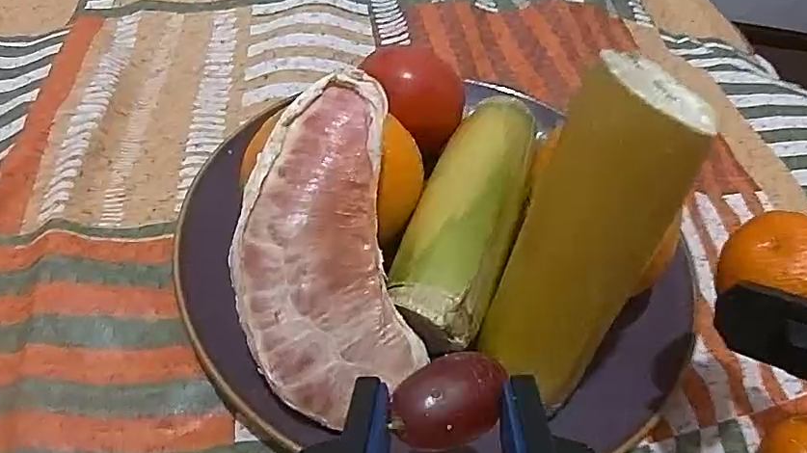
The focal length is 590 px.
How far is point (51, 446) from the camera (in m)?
0.147
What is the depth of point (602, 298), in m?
0.153
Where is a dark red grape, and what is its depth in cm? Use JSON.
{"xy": [448, 400], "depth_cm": 12.1}
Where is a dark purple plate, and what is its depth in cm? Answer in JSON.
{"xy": [641, 386], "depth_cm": 18.9}
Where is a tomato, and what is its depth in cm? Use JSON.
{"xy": [415, 92], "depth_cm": 22.7}
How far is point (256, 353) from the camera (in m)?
0.156
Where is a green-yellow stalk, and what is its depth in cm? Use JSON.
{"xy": [472, 212], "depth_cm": 19.3}
